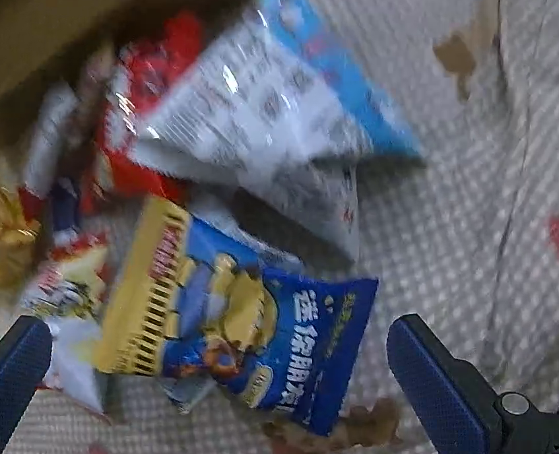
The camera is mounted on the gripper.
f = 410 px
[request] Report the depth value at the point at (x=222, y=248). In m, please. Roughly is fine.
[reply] 0.16 metres
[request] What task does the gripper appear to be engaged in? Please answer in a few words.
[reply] Picking up packaged snacks
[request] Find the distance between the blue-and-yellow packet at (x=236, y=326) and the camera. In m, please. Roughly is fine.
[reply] 0.16 metres
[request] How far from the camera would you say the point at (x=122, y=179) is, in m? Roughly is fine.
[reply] 0.20 metres
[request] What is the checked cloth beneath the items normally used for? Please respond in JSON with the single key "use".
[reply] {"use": "covering a surface such as a table"}
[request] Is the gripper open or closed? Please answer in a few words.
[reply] The gripper is open.
